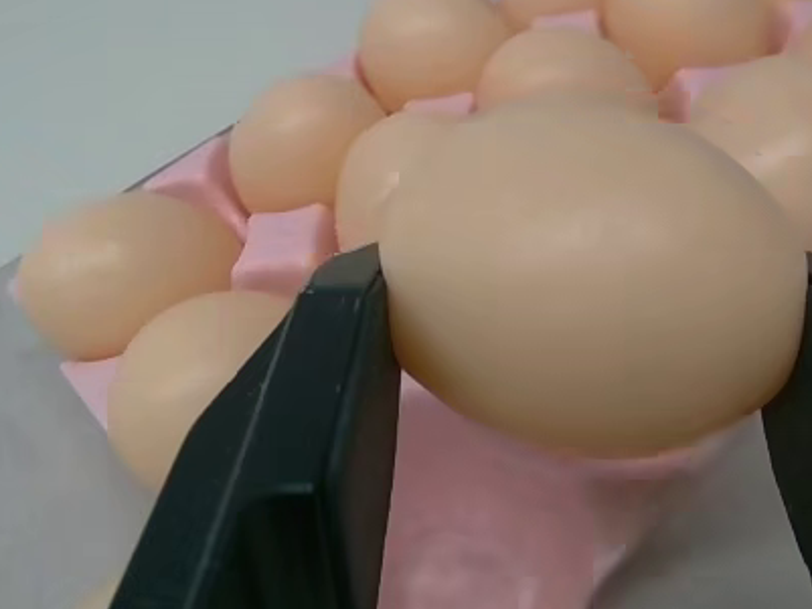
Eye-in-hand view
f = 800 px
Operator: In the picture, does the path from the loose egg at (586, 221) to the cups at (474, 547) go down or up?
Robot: Down
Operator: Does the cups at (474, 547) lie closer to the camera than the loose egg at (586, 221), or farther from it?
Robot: Farther
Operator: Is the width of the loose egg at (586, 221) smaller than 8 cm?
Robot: Yes
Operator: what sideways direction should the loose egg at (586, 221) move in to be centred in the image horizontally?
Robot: Left
